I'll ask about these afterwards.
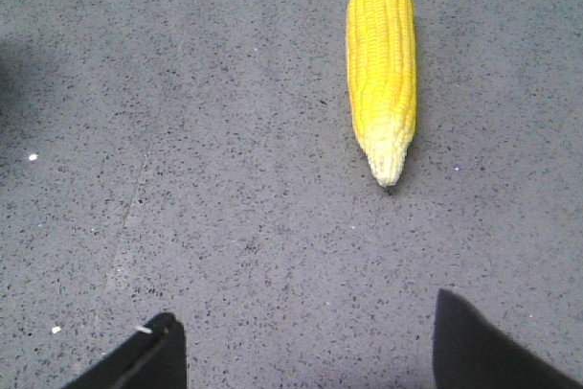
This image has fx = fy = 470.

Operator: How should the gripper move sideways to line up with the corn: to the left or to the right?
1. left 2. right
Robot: 2.
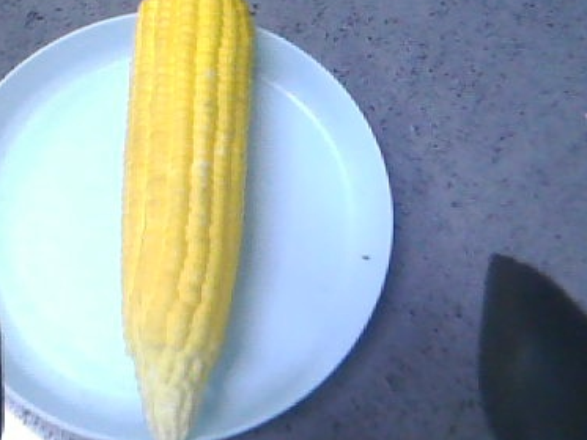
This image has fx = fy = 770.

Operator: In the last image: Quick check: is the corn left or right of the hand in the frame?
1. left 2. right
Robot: 1.
